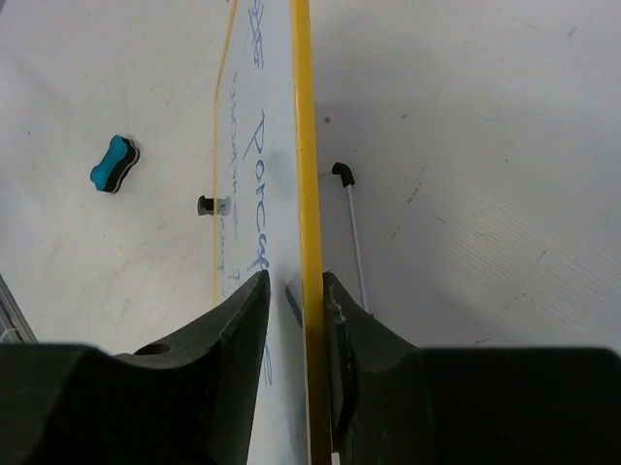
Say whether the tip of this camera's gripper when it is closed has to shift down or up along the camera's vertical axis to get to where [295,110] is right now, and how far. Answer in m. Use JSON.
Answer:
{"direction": "up", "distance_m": 0.060}

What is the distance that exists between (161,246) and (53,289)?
0.727ft

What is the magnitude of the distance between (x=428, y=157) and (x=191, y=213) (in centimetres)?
26.4

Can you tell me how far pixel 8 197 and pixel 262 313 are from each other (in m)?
0.683

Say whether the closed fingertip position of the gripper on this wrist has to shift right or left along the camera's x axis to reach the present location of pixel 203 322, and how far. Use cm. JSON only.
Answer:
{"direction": "left", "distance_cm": 2.1}

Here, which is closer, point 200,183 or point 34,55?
point 200,183

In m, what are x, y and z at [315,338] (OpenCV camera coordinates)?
(0.002, 0.031, 0.118)

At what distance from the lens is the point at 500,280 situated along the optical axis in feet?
0.939

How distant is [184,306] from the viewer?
1.396 feet

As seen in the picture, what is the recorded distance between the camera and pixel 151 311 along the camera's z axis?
0.448m

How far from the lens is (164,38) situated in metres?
0.477

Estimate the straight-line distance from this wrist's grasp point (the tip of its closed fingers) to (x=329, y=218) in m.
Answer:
0.209

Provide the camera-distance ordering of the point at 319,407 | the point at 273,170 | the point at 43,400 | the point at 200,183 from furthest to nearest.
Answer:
1. the point at 200,183
2. the point at 273,170
3. the point at 319,407
4. the point at 43,400

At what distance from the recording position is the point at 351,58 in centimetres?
35.7

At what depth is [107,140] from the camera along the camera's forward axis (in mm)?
513

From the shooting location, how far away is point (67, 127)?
0.557 metres

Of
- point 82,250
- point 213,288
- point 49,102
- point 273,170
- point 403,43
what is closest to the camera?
point 273,170

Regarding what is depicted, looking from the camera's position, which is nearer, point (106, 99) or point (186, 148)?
point (186, 148)

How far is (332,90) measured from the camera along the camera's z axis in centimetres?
36.4

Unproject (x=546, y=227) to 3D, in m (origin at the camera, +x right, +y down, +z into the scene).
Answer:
(0.172, -0.008, 0.275)

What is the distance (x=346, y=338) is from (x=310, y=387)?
0.120ft

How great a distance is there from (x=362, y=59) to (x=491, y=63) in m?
0.112

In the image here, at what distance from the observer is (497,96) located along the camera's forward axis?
0.976 ft

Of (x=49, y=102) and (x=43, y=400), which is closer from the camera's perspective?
(x=43, y=400)

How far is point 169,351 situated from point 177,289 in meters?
0.382

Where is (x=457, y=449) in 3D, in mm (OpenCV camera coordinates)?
(13, 19, 34)

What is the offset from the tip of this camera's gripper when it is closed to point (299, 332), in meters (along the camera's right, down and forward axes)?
(0.002, 0.015, -0.021)
